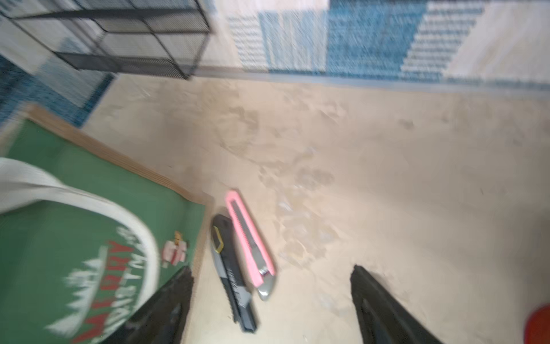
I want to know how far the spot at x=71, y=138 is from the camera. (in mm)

170 millimetres.

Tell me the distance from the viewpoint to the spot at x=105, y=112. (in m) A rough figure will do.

0.51 metres.

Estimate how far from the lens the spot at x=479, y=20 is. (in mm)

278 millimetres.

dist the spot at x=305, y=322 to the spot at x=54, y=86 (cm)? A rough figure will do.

77 centimetres.

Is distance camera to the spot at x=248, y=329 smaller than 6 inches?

No.

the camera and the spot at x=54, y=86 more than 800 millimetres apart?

No.

